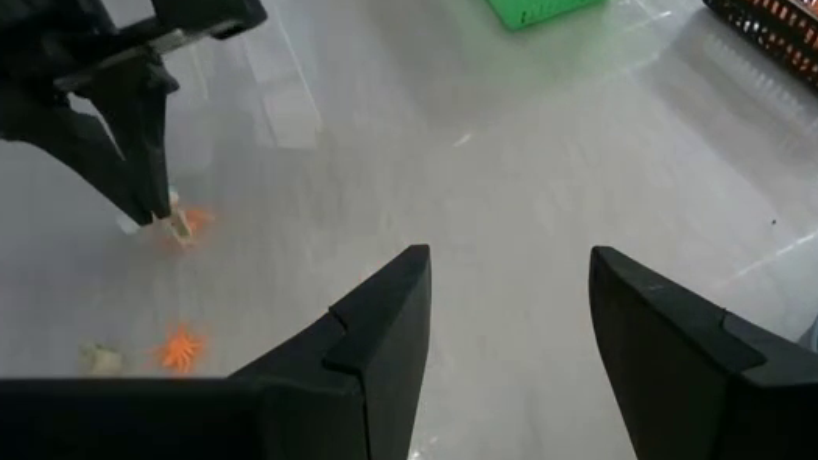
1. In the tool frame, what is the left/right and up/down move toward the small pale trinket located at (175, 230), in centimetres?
left by 19.2cm, down by 7.5cm
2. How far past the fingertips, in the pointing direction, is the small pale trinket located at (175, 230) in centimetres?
18.3cm
